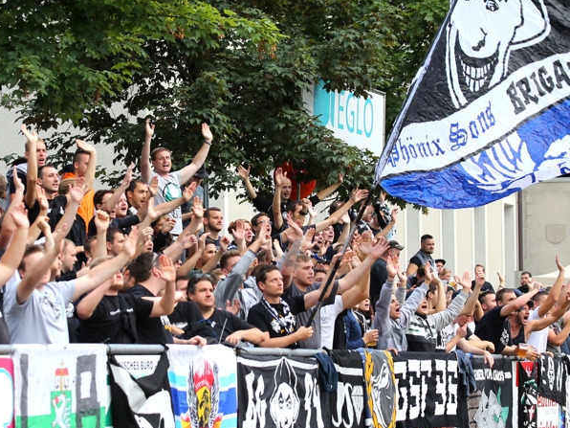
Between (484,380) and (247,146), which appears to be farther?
(247,146)

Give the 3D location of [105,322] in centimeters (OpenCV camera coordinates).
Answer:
(-140, 84, 1171)

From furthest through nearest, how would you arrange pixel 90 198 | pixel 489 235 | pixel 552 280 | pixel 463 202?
1. pixel 489 235
2. pixel 552 280
3. pixel 90 198
4. pixel 463 202

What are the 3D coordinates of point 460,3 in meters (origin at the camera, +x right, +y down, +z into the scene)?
(1.55, -1.86, 13.36)

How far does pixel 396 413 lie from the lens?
15.5 meters

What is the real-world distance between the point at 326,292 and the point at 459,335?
131 inches

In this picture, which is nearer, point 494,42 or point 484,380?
point 494,42

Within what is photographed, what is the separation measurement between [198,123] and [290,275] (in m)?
5.88

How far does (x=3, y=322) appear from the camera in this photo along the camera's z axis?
10587mm

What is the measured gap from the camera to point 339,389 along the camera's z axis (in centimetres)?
1446

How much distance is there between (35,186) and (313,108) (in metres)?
8.86

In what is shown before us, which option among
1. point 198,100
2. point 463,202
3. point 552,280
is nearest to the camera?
point 463,202

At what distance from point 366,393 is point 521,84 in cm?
363

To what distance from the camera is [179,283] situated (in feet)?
43.7

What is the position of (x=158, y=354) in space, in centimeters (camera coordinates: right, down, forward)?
(-99, 110, 1175)

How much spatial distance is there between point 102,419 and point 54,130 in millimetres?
13300

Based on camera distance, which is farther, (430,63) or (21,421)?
(430,63)

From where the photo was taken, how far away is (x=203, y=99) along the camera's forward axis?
2029 centimetres

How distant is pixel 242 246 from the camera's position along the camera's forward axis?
1537 cm

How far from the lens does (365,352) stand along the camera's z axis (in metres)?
14.9

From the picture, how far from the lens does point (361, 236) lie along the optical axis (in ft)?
51.8

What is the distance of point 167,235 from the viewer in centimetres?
1602

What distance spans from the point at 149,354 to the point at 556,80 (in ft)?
14.2
